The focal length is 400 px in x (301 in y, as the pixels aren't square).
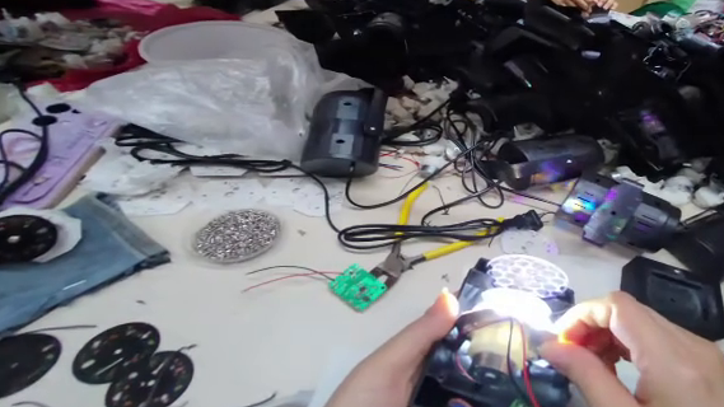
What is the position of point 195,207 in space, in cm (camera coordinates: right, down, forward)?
(-15.0, -0.3, 46.2)

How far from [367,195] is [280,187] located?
89mm

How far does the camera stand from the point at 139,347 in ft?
1.256

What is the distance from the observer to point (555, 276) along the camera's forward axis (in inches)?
10.15

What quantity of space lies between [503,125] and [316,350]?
14.00 inches

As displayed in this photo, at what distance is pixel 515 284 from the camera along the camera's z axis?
11.14 inches

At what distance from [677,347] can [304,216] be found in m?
0.340

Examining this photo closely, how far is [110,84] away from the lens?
0.357 meters

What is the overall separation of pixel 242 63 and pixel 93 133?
21.5 cm

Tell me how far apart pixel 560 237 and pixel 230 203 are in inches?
13.17

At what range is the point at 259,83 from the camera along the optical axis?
0.371 m

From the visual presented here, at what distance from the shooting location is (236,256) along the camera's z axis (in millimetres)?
417

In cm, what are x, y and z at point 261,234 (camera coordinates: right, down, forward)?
(-8.3, 3.1, 42.7)

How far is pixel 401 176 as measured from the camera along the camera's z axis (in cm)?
47.8

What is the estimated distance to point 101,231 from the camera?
1.444ft

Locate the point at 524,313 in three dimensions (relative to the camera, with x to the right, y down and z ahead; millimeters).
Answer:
(95, 85, 244)

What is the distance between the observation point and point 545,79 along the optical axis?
0.504m
